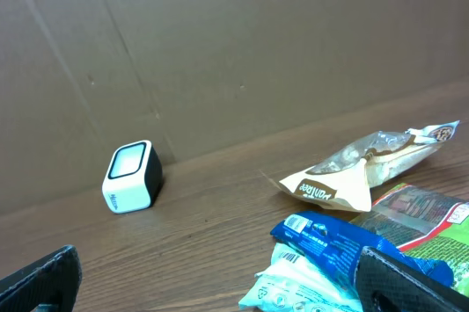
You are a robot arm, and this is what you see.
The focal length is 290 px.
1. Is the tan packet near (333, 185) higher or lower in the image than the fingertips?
Higher.
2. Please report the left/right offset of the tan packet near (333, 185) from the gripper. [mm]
Right by 136 mm.
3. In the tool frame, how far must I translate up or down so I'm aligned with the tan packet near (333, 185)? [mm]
Down by 98 mm.
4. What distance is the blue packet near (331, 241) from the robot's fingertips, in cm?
19.2 cm.
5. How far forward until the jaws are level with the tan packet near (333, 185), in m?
0.220 m.
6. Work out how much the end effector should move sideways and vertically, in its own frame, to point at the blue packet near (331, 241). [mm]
Right by 101 mm, down by 102 mm.
